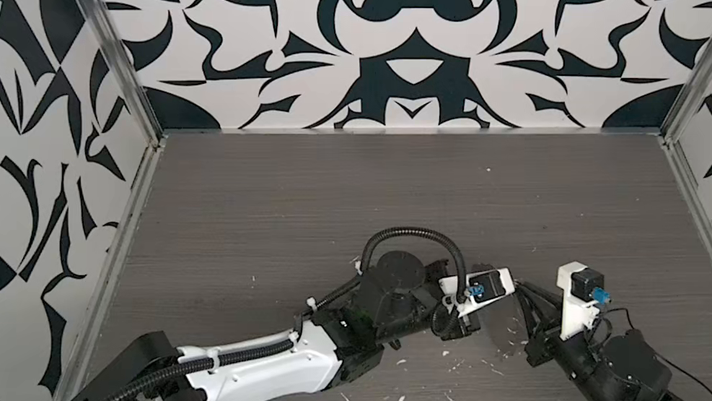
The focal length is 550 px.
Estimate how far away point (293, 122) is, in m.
1.267
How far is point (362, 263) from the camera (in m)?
0.610
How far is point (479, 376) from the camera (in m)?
0.894
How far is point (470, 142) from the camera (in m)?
1.252
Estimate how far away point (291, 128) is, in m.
1.283
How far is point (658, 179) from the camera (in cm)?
120.6
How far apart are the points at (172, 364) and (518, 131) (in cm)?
100.3
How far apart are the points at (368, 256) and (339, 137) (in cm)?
70.7
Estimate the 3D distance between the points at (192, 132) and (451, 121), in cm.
59.8
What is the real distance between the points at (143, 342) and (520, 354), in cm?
64.1
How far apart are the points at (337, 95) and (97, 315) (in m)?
0.644
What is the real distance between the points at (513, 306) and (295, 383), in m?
0.341
